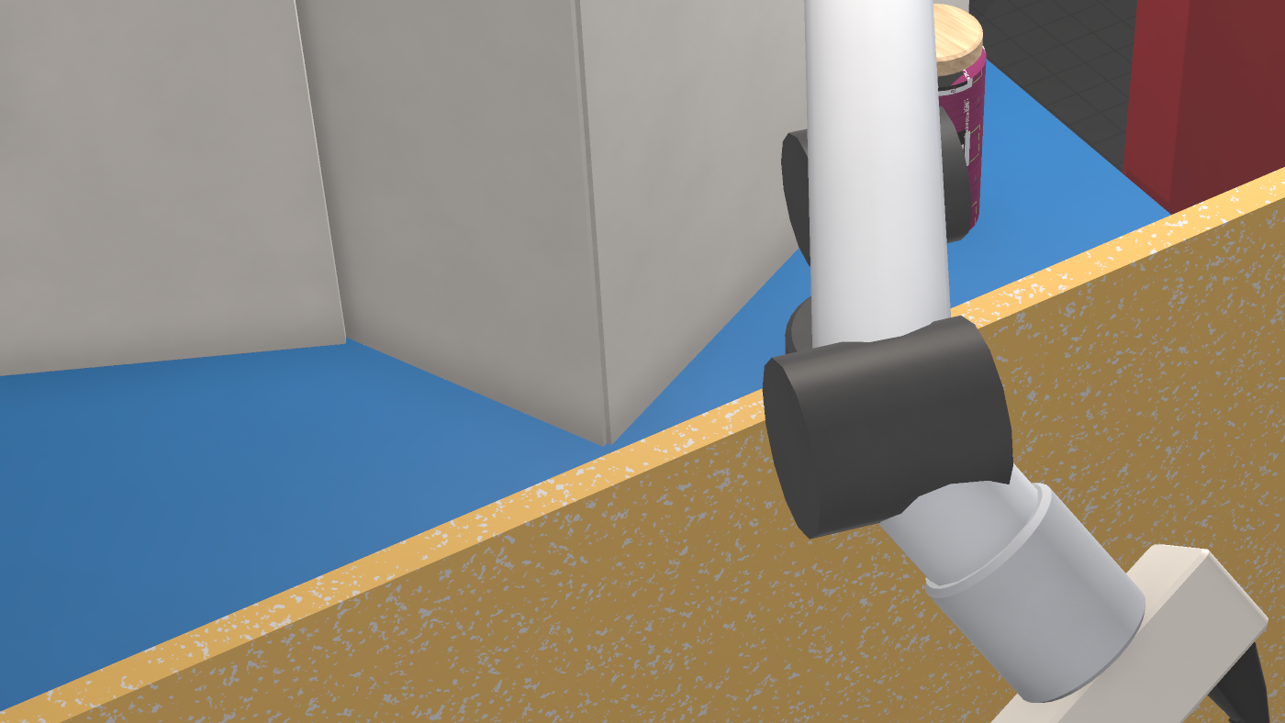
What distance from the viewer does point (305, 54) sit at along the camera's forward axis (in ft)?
5.504

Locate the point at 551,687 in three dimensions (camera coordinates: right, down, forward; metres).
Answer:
(-0.045, 0.161, 1.382)

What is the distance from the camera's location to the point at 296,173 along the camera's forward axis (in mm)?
1724

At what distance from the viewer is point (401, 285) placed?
5.772 ft

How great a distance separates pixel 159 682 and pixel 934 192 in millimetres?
425

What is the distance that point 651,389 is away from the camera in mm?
1759

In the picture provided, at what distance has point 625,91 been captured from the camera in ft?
5.244

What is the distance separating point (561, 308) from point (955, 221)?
0.788 feet

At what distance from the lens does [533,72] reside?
157.0 cm

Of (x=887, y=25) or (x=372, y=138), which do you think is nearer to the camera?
(x=887, y=25)

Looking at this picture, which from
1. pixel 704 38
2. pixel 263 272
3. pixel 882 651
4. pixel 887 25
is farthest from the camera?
pixel 263 272

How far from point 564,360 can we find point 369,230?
150mm

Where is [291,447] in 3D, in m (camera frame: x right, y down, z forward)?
(-0.219, 0.053, 1.751)

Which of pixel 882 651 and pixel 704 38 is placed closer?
pixel 882 651

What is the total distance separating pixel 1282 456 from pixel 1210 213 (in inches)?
8.24

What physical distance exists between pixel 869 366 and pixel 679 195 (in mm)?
470

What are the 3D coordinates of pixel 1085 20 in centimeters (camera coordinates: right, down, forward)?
(54.7, -42.1, 346.7)

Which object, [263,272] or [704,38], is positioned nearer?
[704,38]

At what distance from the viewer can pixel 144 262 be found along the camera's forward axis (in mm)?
1759

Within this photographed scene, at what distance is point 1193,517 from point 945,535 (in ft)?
1.216

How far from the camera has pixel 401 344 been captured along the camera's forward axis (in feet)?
5.894

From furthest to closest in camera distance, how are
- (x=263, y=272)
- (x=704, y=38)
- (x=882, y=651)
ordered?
(x=263, y=272)
(x=704, y=38)
(x=882, y=651)

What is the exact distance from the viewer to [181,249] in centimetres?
175.4
